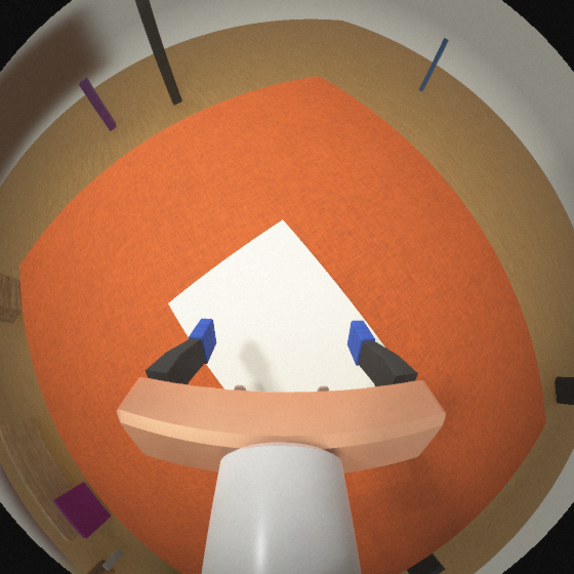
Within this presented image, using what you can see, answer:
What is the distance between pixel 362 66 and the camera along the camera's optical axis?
1.44 m

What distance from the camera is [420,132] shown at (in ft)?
3.91

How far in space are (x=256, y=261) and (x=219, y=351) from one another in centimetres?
8.5

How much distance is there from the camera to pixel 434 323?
0.23 meters

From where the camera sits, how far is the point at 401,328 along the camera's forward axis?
22.4 cm

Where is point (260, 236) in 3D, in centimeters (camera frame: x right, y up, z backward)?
(-2.4, 4.7, -20.2)

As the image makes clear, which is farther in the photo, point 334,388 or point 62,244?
point 62,244

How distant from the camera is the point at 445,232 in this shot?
0.828 feet

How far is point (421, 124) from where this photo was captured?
1.22 meters

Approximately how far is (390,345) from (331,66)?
2541 millimetres

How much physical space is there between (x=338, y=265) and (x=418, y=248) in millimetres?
113

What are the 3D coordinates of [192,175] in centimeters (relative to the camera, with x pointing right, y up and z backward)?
(-12.9, 15.1, -25.8)

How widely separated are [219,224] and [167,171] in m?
0.14

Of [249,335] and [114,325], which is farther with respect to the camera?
[114,325]

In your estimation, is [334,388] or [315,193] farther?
[315,193]

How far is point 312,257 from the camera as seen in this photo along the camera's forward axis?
199 millimetres

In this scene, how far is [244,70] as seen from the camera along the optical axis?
1.33 meters
